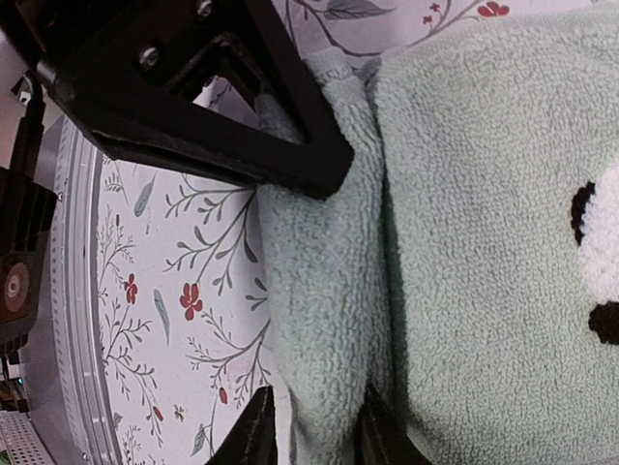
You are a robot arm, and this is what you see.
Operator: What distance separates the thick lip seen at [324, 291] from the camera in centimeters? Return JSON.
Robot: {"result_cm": 8.5}
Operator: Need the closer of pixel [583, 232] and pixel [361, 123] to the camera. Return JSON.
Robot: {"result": "pixel [583, 232]"}
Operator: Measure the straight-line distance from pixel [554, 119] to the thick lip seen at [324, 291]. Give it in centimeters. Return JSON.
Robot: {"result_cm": 7.8}
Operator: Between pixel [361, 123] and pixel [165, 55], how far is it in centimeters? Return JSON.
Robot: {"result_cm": 5.8}
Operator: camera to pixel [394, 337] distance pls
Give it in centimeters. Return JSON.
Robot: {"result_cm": 9.0}
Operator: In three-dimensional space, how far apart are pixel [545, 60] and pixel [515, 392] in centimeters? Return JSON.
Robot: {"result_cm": 9.1}
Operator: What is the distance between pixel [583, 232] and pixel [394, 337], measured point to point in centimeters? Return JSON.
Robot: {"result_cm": 6.0}
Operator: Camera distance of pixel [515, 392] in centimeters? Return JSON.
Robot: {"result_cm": 6.8}
